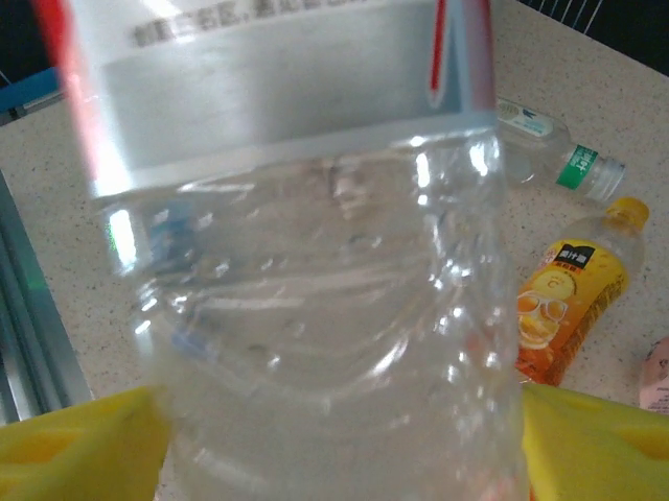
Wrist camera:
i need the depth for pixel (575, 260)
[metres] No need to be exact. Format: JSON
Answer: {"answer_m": 0.30}
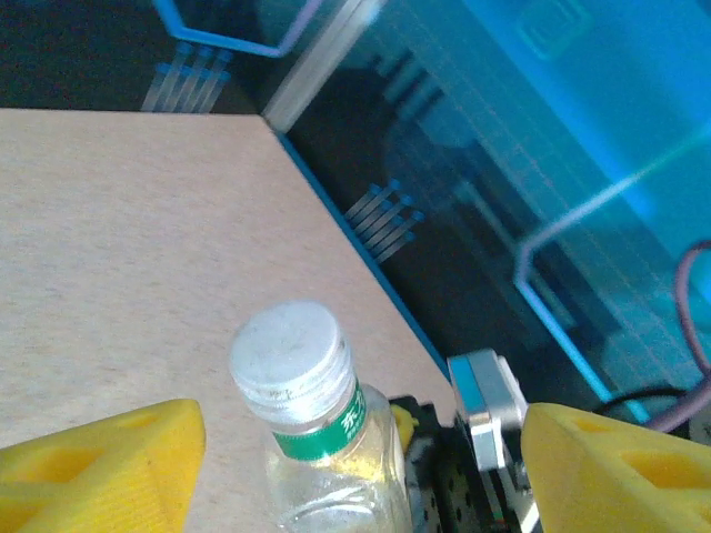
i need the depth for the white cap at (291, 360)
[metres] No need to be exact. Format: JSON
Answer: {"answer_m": 0.14}
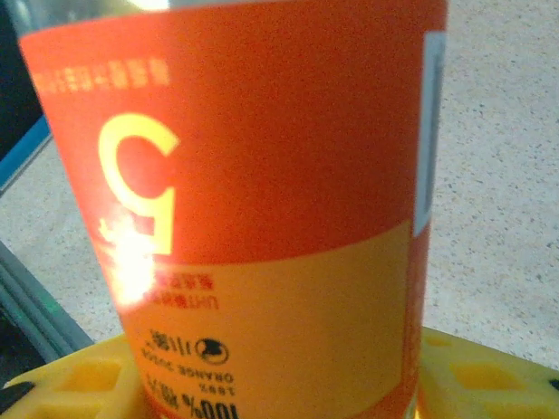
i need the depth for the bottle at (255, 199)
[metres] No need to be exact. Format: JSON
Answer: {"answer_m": 0.04}
